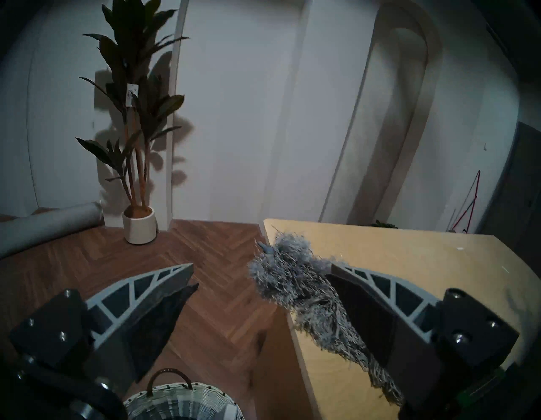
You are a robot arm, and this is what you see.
**Question:** closer to camera: pixel (328, 183) or pixel (169, 171)?
**Answer:** Pixel (169, 171).

**Question:** Does pixel (163, 234) lie farther from the camera than pixel (315, 82)? True or false?
**Answer:** true

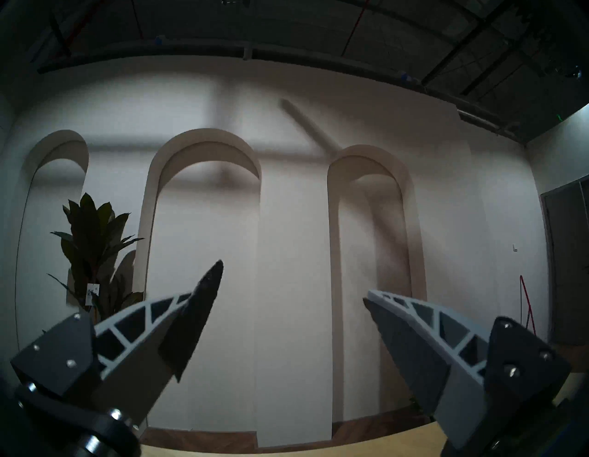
**Question:** closer to camera: pixel (330, 87) or pixel (302, 244)?
**Answer:** Pixel (302, 244).

**Question:** Does pixel (374, 127) lie farther from the camera than pixel (238, 428)? True or false?
**Answer:** true

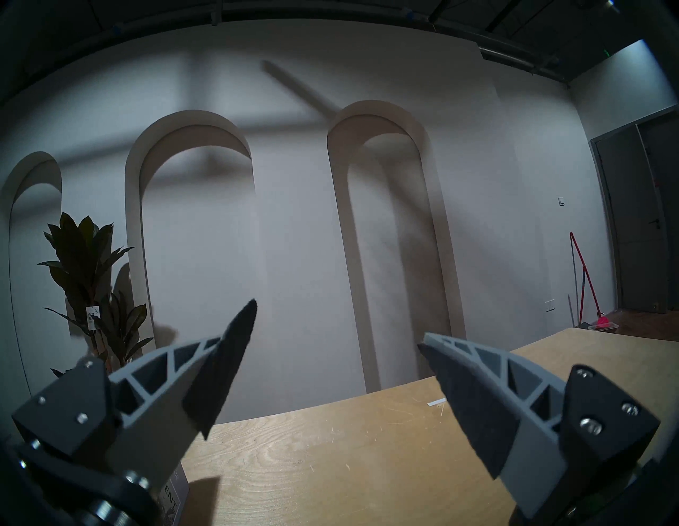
**Question:** closer to camera: pixel (274, 351) or pixel (315, 474)?
**Answer:** Pixel (315, 474).

**Question:** Does pixel (86, 192) lie farther from the camera than pixel (355, 105)? True or false?
**Answer:** false

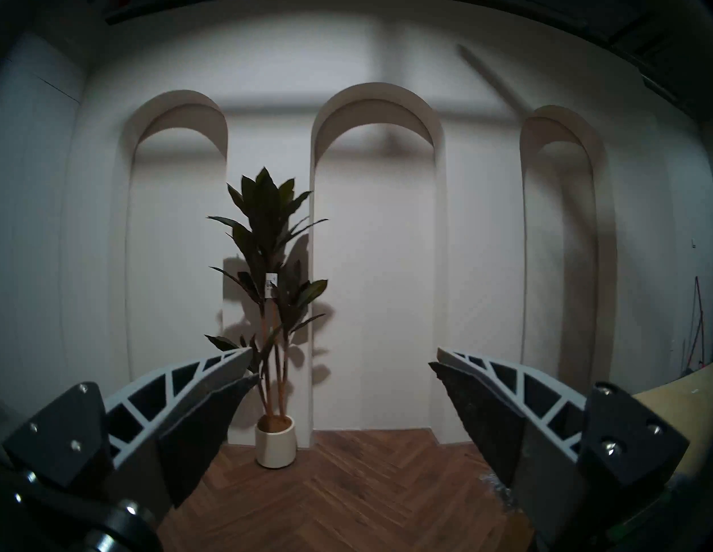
**Question:** closer to camera: pixel (274, 207) or pixel (401, 269)?
**Answer:** Pixel (274, 207).

**Question:** Does pixel (288, 524) lie farther from the camera than pixel (122, 263)? True or false?
**Answer:** false

